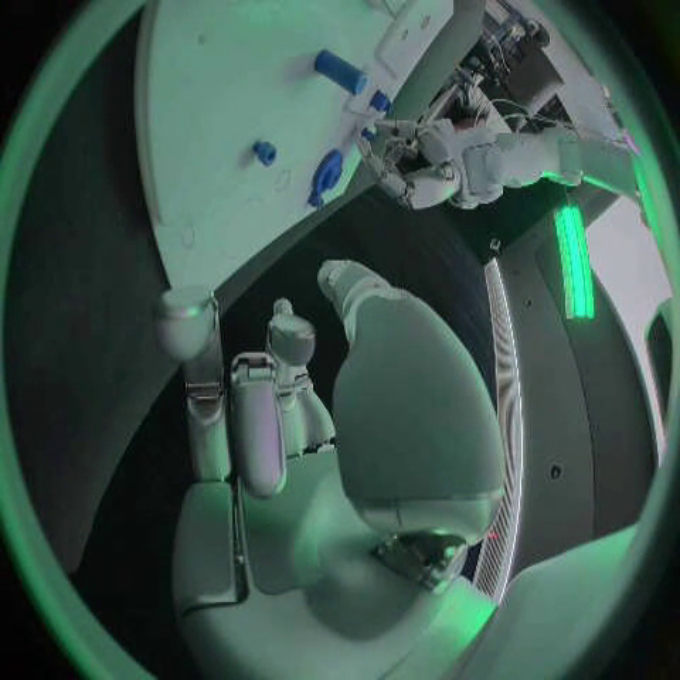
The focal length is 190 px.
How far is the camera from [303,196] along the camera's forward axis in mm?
246

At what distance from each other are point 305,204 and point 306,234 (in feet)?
0.374

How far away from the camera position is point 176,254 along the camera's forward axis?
0.107 m

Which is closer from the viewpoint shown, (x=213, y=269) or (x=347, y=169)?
(x=213, y=269)

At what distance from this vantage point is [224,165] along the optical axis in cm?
9.7

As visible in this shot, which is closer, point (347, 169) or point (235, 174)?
point (235, 174)

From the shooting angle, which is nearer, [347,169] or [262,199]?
[262,199]

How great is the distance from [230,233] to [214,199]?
0.154 ft

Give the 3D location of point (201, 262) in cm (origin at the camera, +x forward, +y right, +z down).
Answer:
(14.2, -12.0, -5.5)

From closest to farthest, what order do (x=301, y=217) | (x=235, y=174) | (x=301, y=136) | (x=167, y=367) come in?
(x=235, y=174), (x=301, y=136), (x=167, y=367), (x=301, y=217)

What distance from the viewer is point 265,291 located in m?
0.313

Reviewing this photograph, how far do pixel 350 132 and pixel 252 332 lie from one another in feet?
0.950

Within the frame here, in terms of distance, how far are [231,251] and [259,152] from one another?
0.101 m

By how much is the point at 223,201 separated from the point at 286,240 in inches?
8.80

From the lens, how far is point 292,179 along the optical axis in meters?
0.189

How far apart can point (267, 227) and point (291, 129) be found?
0.348 feet

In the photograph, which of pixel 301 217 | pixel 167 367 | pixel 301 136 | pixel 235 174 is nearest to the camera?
pixel 235 174

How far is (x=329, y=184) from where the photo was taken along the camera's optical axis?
0.827 ft

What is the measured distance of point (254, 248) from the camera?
220 mm

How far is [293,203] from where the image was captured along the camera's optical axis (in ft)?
0.765

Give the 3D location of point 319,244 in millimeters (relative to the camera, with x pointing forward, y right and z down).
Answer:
(401, -35, -167)

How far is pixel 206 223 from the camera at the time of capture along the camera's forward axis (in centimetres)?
11.8

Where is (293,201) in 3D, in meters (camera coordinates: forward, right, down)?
(0.231, -0.056, -0.149)
